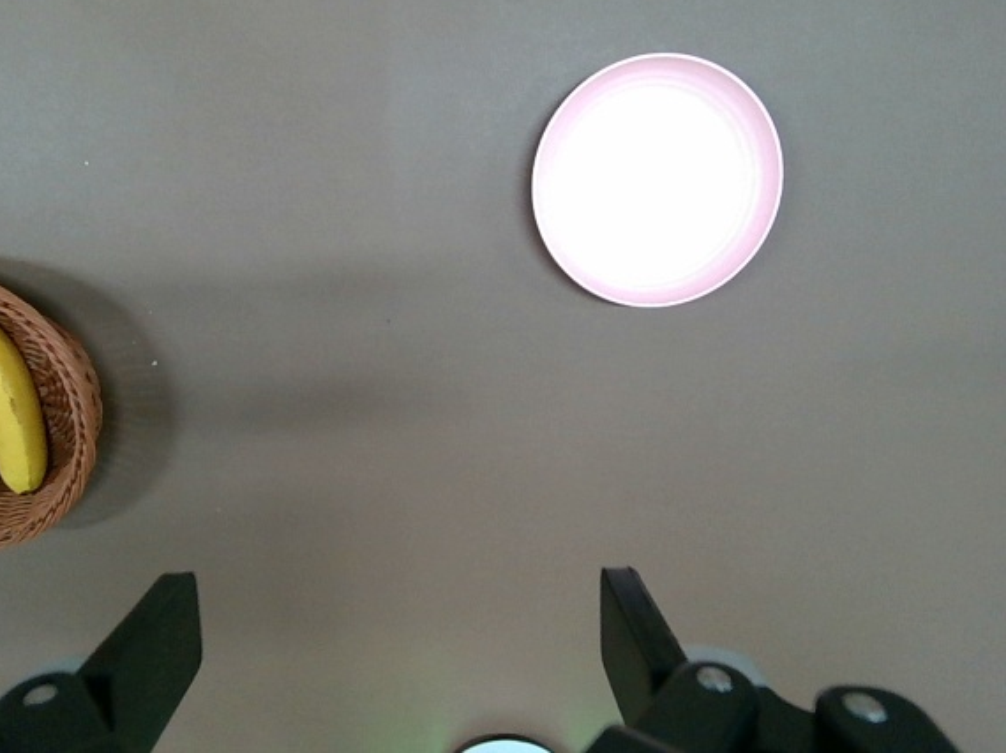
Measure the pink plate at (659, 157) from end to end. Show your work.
Real size ≈ 19.7 cm
Opposite edges: (658, 55), (658, 305)
Size in pixels = 305 - 55 = 250 px
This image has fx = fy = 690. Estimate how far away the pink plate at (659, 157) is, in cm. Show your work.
Depth = focal length * real size / size in pixels = 690 * 19.7 / 250 = 54.4 cm
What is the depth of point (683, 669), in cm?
10.8
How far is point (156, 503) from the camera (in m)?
0.637
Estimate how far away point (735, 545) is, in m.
0.631
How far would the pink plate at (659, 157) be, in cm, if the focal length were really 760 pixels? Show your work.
Depth = focal length * real size / size in pixels = 760 * 19.7 / 250 = 59.9 cm
